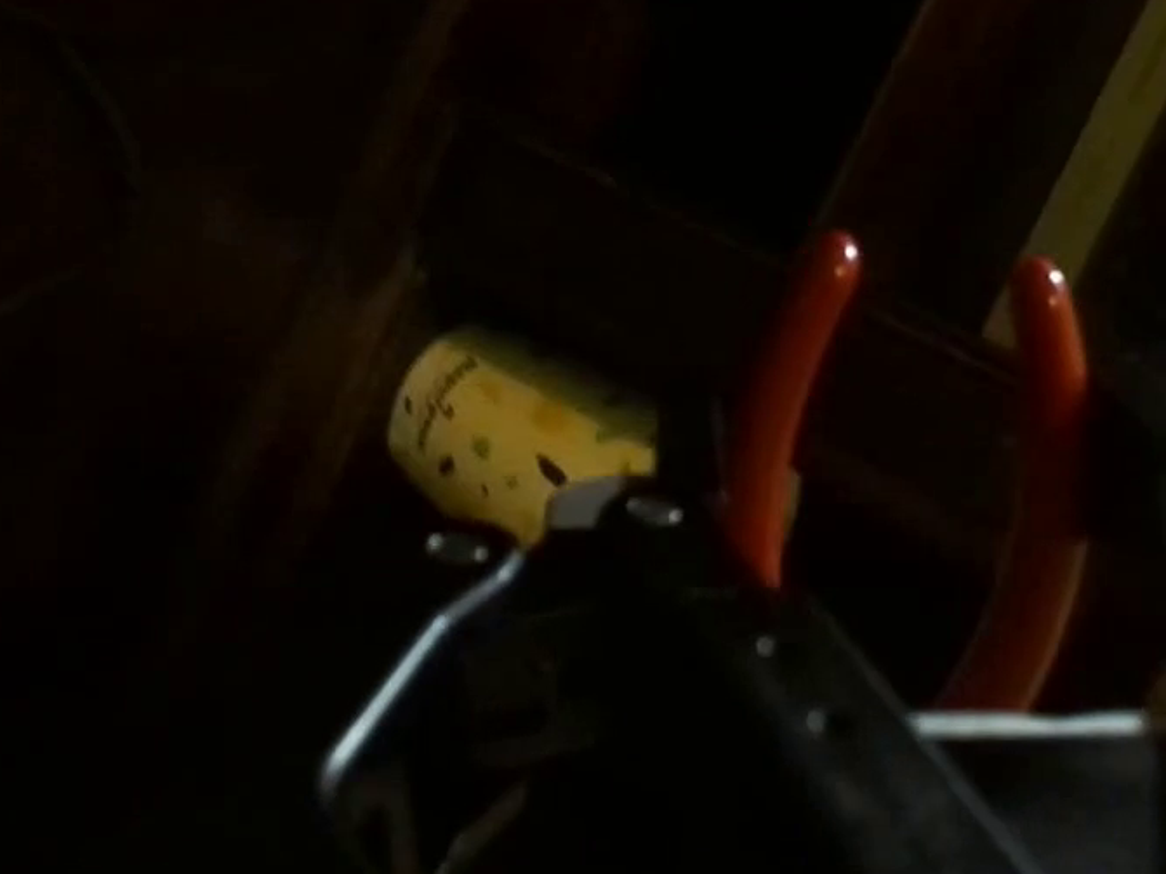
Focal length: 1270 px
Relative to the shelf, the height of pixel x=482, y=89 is 0 inches.
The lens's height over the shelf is 11 inches.
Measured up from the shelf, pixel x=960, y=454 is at 7 inches.
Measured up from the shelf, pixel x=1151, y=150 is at 6 inches.
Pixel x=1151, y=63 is 6 inches above the shelf.
